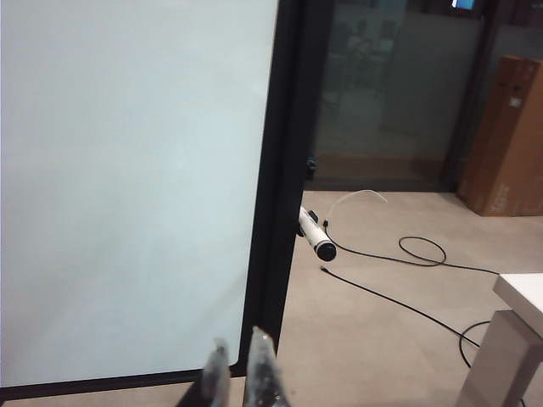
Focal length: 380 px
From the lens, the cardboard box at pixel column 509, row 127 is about 2.37 meters away.
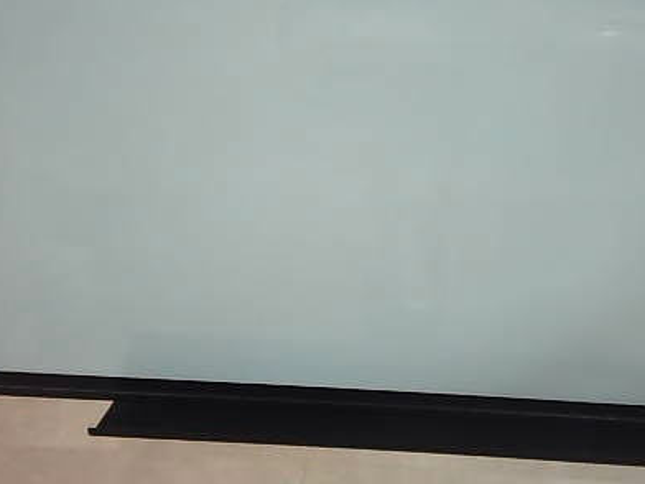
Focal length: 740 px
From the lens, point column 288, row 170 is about 0.53 meters away.
